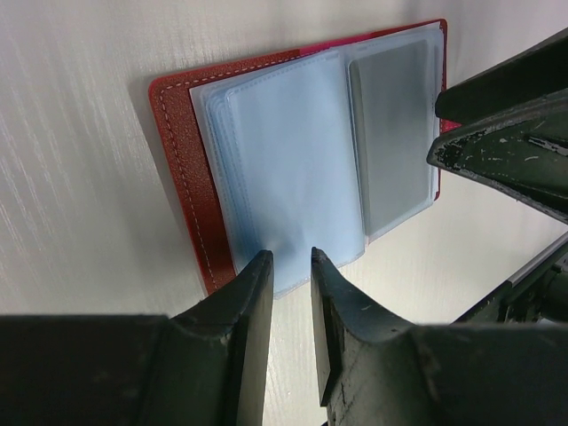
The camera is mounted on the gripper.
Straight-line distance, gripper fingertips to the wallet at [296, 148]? 1.8 inches.
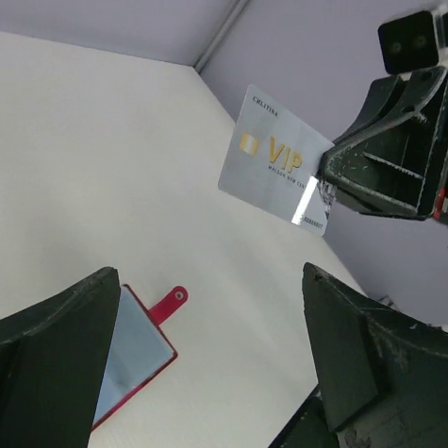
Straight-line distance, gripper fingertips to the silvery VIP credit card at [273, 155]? 2.9 inches.
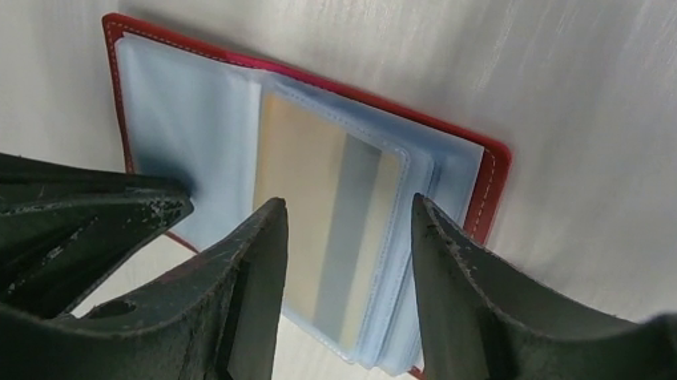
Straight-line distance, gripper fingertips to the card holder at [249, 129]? 2.2 inches.
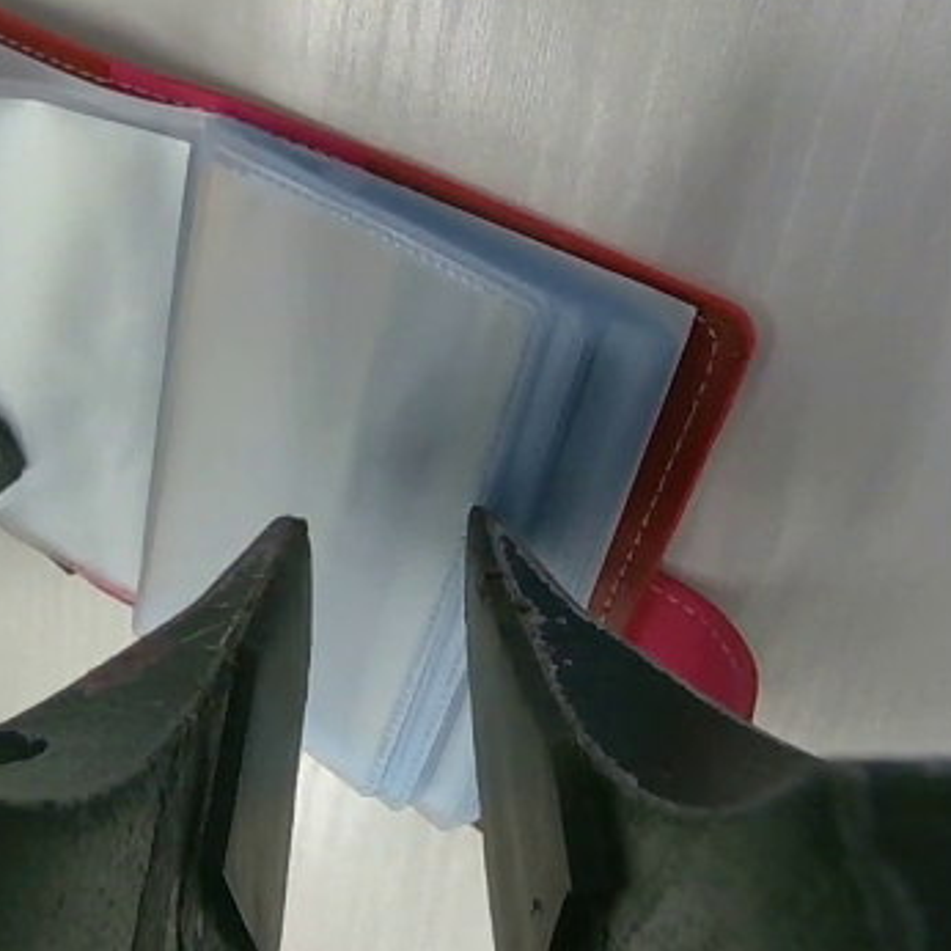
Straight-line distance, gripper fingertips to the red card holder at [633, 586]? 1.3 inches.
